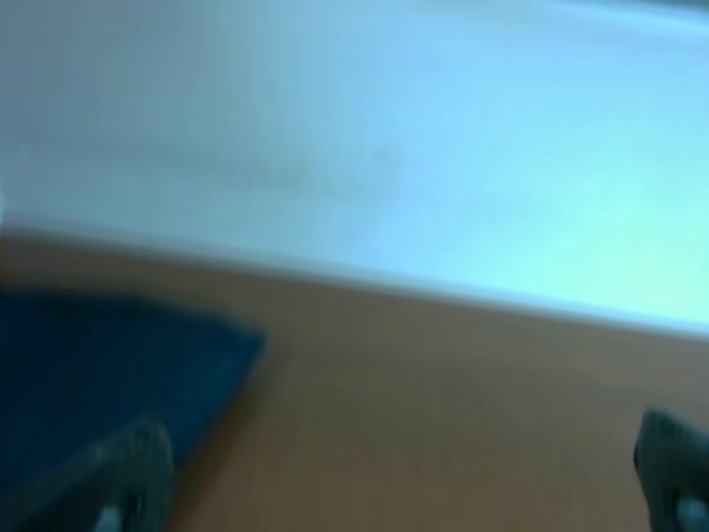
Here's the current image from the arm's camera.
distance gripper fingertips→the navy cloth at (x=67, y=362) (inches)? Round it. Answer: That's about 16 in.
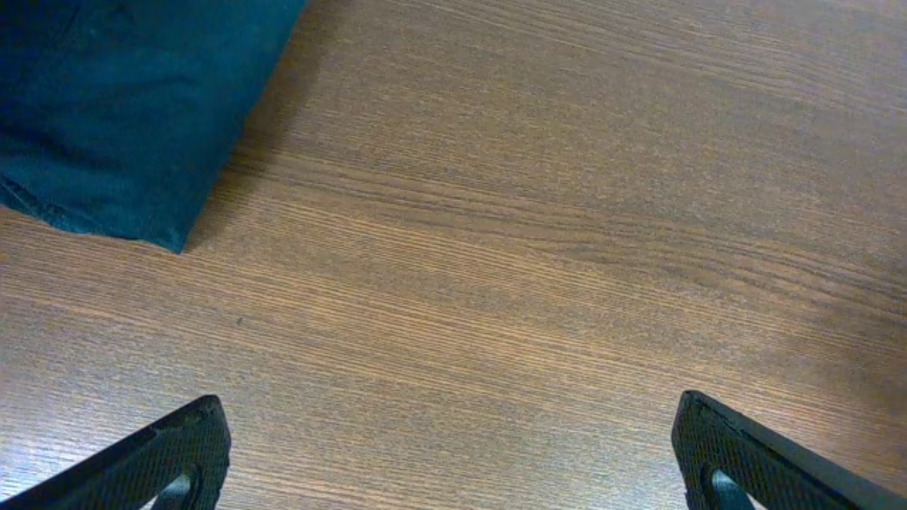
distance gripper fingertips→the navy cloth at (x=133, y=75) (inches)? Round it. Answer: That's about 11 in.
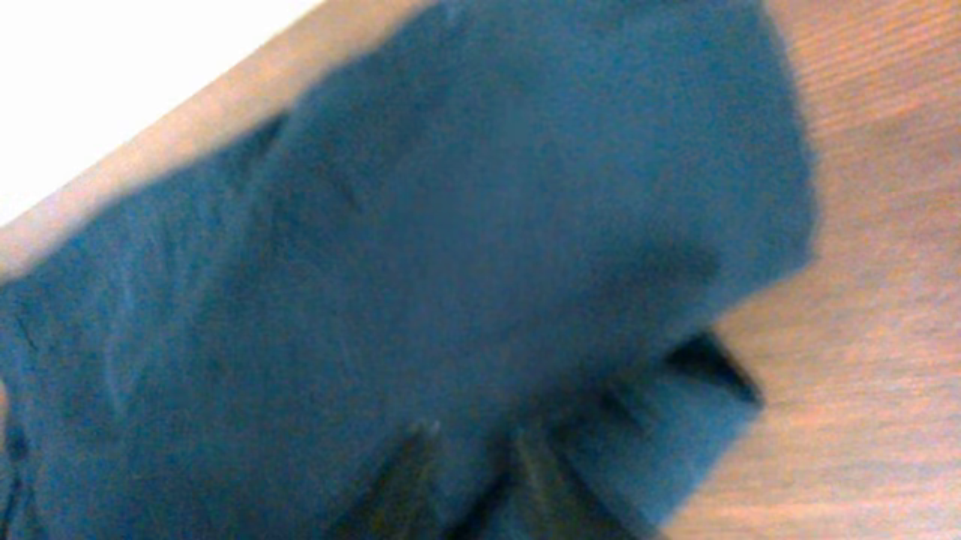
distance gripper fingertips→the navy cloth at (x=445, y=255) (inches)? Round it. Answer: That's about 4 in.
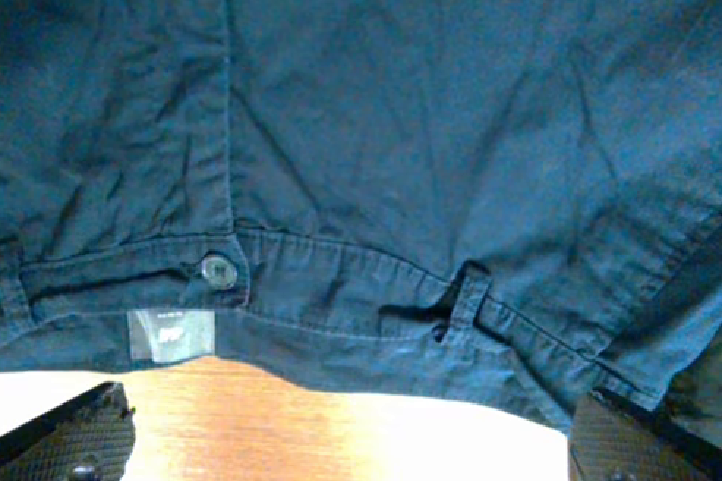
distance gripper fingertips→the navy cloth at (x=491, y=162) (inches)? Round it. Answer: That's about 6 in.
